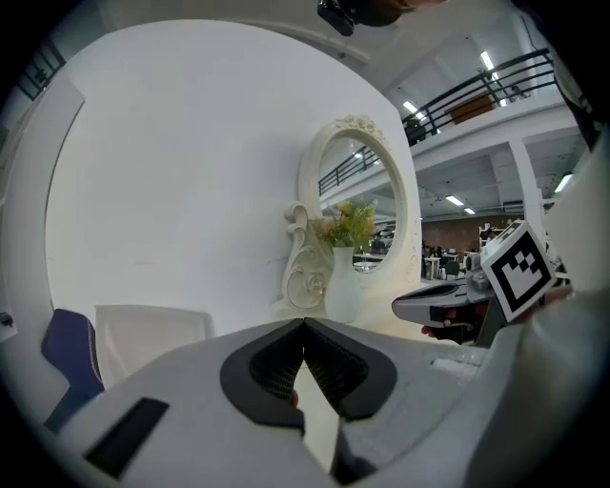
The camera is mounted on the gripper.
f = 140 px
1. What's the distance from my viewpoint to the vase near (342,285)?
34.0 centimetres
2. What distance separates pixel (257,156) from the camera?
39.4 centimetres
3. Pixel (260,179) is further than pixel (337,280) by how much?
5.3 centimetres
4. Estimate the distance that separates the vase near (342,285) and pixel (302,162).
37.6 centimetres
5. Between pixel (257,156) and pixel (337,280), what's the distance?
43.0 centimetres
